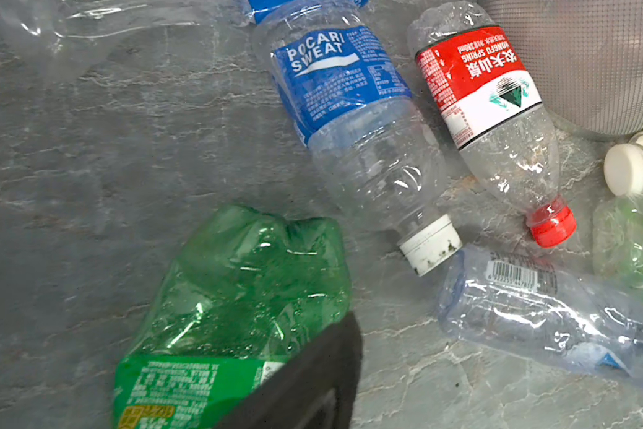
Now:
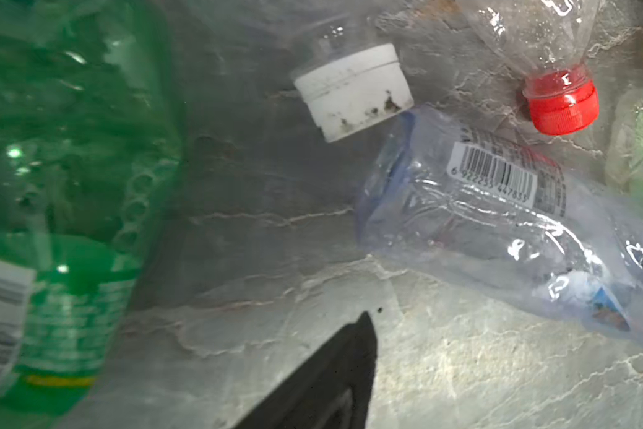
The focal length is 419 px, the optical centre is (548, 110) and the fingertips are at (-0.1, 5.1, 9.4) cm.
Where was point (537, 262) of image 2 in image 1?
[554, 338]
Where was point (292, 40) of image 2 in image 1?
[398, 225]
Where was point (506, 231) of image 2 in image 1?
[529, 318]
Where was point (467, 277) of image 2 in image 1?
[509, 355]
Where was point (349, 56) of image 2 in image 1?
[427, 227]
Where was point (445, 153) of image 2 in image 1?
[483, 268]
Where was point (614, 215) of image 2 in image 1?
[595, 293]
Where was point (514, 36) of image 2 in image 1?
[513, 190]
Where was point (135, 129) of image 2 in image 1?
[332, 287]
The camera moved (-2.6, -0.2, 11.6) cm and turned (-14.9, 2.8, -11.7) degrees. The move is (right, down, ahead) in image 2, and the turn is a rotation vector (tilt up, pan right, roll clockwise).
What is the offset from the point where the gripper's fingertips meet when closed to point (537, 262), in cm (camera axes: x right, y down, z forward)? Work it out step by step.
In image 1: (554, 338)
Lens distortion: small, but non-square pixels can throw off triangulation
Depth ≈ 14.2 cm
Right of the camera ≈ -0.4 cm
Down from the camera ≈ 4.8 cm
From the fingertips = (right, down, depth) − fingertips = (-0.4, 4.8, 14.2) − (-0.1, 5.1, 9.4) = (-0.3, -0.3, 4.8) cm
If I closed now, would that point be between the fingertips? no
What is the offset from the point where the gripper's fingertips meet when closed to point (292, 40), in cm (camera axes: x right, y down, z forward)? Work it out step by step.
In image 1: (398, 225)
Lens distortion: small
With the camera's turn undone = (398, 225) rotated by (14.9, -2.8, 11.7) degrees = (370, 81)
Shift in x = 370 − 292 = 78 px
Pixels from centre = 370 − 548 = -178 px
Depth = (focal length × move right − pixels from centre × move ahead) ÷ shift = (419 × (-2.6) − (-178) × 11.6) ÷ 78 = (-1089.4 − (-2064.8)) ÷ 78 = 975.4 ÷ 78 = 12.5 cm
Right of the camera ≈ -7.7 cm
Down from the camera ≈ -1.9 cm
From the fingertips = (right, down, depth) − fingertips = (-7.7, -1.9, 12.5) − (-0.1, 5.1, 9.4) = (-7.6, -7.0, 3.1) cm
If I closed now, would that point be between the fingertips? no
